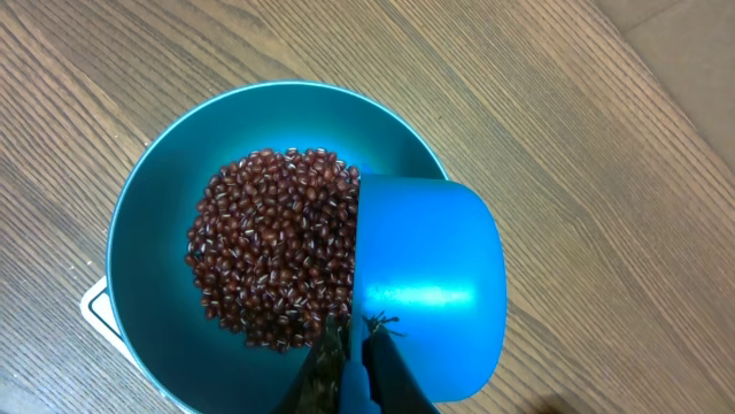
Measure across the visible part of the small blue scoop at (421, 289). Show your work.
Real size ≈ 4.4 cm
Edge pixels: (354, 284), (505, 297)
Size in pixels = sqrt((505 - 354)^2 + (297 - 284)^2) = 152 px
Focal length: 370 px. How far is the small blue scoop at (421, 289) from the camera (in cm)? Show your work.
Depth = focal length * real size / size in pixels = 370 * 4.4 / 152 = 10.7 cm
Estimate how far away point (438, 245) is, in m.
0.108
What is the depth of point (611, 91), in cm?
34.5
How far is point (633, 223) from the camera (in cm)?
34.1
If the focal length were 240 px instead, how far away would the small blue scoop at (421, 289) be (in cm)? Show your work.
Depth = focal length * real size / size in pixels = 240 * 4.4 / 152 = 6.9 cm
